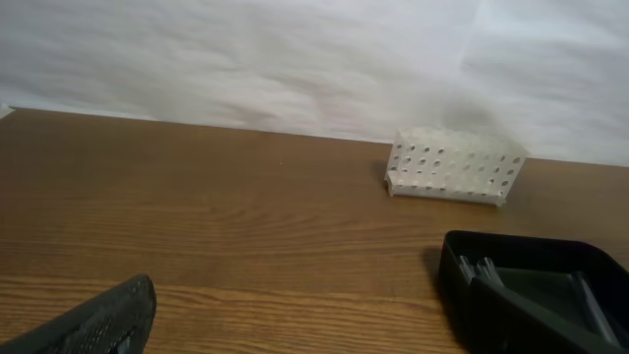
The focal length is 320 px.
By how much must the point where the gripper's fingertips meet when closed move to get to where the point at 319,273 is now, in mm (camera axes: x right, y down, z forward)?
(11, 63, 231)

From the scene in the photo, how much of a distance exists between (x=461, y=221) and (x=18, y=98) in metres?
0.802

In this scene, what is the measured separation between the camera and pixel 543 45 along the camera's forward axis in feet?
1.812

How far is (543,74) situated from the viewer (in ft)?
1.896

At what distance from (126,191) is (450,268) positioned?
0.398 meters

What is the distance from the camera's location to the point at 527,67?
1.875 ft

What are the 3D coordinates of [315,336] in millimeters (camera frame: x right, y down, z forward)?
(6, 134, 267)

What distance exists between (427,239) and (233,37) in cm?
44.5

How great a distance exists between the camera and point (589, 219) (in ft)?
1.583

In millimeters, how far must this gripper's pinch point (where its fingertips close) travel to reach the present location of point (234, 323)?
204

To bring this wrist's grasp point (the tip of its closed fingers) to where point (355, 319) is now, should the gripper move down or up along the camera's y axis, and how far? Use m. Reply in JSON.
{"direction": "down", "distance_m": 0.091}

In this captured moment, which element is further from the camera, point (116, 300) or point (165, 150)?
point (165, 150)

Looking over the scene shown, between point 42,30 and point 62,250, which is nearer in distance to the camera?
point 62,250

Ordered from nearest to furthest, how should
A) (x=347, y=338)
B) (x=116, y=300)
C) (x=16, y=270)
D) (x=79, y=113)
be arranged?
(x=116, y=300) → (x=347, y=338) → (x=16, y=270) → (x=79, y=113)

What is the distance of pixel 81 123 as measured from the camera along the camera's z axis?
563mm

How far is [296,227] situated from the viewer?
0.387 metres

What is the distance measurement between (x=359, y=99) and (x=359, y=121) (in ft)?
0.143

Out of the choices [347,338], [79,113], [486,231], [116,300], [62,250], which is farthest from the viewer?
[79,113]

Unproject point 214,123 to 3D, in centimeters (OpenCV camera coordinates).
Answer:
(-18.5, -10.7, 62.3)

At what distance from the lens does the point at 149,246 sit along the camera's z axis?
0.335m

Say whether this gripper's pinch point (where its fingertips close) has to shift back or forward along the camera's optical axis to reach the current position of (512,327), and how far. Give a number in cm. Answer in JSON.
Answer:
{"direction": "back", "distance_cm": 2.3}

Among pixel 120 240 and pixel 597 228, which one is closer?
pixel 120 240

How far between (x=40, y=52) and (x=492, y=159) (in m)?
0.764

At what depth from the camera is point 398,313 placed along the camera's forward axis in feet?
0.973

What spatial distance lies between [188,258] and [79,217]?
0.481 ft

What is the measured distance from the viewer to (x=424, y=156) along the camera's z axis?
1.482 ft

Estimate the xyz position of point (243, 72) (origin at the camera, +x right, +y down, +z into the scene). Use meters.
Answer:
(-0.118, -0.191, 0.572)
